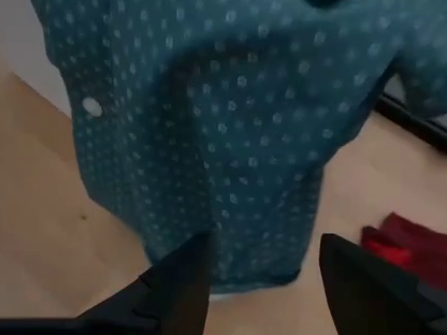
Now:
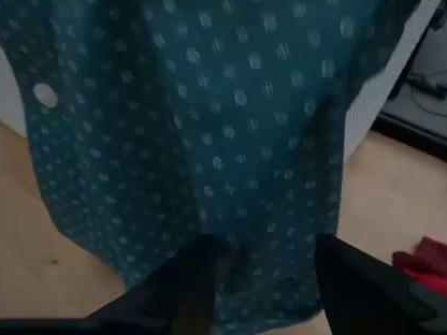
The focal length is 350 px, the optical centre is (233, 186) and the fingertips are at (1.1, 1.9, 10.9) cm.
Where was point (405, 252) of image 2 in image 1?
[373, 227]
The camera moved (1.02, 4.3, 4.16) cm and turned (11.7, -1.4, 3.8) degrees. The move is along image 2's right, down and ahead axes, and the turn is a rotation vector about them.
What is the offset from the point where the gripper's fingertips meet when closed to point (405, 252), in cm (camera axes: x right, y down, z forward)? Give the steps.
Same point in image 1: (373, 227)
Lens distortion: small
Corrected for the turn = (373, 227) rotated by (-11.7, 1.4, -3.8) degrees = (394, 293)
Parallax in y = 293 - 252 = 41 px
Pixels from centre = 293 - 186 = 107 px
Depth = (focal length * move down - pixels from centre * move ahead) / parallax = (350 * 4.3 - 107 * 4.16) / 41 = (1505 - 445.12) / 41 = 1059.88 / 41 = 25.9 cm
Right of the camera ~ 12.9 cm
Down from the camera ~ 5.0 cm
From the fingertips = (right, down, depth) - fingertips = (12.9, 5.0, 25.9) - (1.1, 1.9, 10.9) = (11.8, 3.1, 15.0) cm
Between the fingers? no
